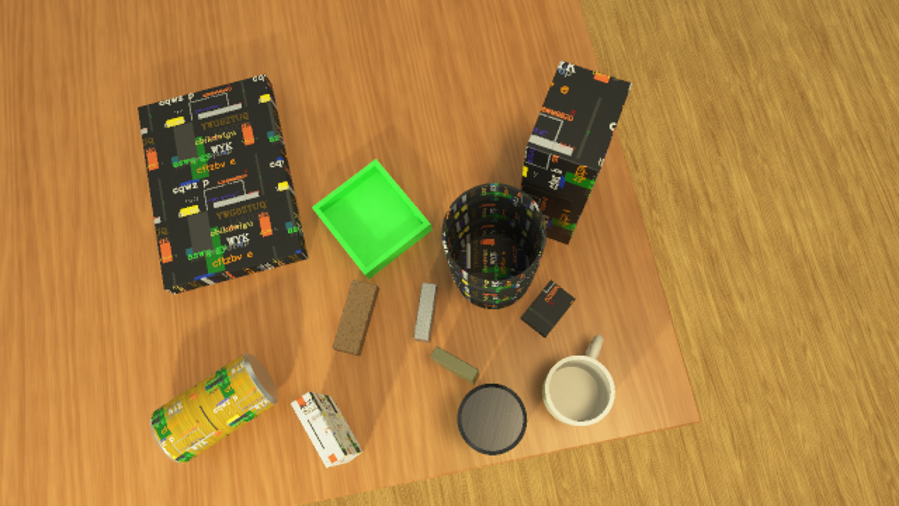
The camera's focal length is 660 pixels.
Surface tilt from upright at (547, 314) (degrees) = 90
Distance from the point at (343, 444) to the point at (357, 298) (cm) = 17.2
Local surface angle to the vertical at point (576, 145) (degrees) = 90
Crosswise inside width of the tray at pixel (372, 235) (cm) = 8.4
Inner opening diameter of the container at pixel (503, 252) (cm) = 9.4
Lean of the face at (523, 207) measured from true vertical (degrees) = 0
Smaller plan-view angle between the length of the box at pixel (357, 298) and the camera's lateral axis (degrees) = 76
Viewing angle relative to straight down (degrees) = 15
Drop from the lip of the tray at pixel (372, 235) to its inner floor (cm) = 1.9
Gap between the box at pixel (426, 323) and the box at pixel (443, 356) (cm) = 1.7
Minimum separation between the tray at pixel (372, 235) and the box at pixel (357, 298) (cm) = 0.7
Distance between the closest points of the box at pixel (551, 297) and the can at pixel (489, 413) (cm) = 7.7
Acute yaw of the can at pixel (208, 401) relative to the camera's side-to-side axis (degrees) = 33
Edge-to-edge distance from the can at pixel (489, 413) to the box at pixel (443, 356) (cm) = 1.0
